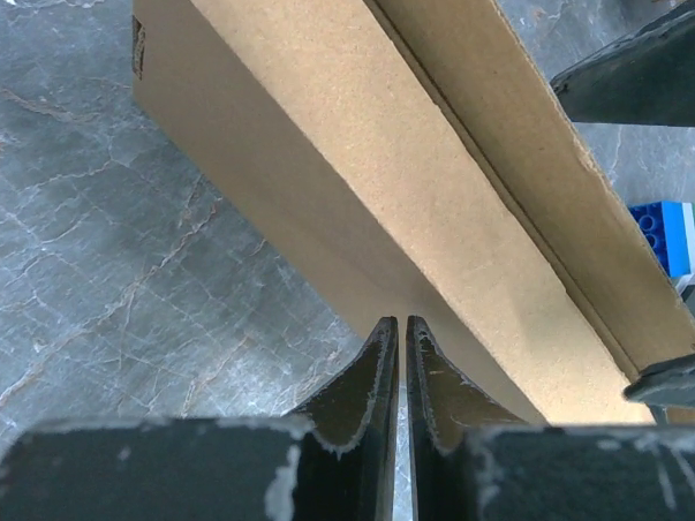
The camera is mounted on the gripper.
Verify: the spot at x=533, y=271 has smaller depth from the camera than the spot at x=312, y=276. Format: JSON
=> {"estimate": true}
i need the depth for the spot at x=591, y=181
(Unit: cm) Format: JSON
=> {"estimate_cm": 12.3}
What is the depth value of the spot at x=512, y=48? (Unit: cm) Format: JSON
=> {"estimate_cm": 11.3}
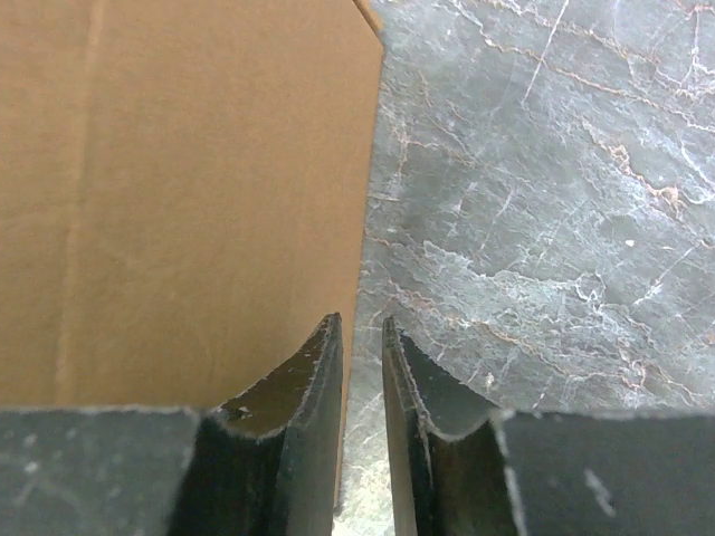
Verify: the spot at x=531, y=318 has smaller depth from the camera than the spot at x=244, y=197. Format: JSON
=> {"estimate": false}
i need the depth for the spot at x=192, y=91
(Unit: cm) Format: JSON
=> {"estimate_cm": 10.4}
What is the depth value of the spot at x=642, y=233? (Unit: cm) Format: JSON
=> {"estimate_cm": 17.7}
